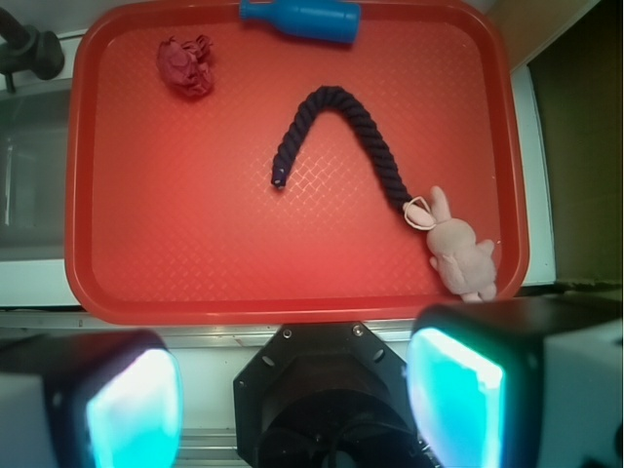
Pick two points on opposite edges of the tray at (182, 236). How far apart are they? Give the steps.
Real size ≈ 44.5 cm
Edges: (68, 162), (520, 162)
Apparent size = 520 − 68 = 452 px
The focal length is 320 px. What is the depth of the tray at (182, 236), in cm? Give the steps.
Distance = focal length × real size / apparent size = 320 × 44.5 / 452 = 31.5 cm
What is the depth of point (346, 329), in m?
0.290
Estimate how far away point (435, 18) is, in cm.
33.0
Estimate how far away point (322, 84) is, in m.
0.323
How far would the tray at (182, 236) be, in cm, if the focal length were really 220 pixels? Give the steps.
Distance = focal length × real size / apparent size = 220 × 44.5 / 452 = 21.7 cm
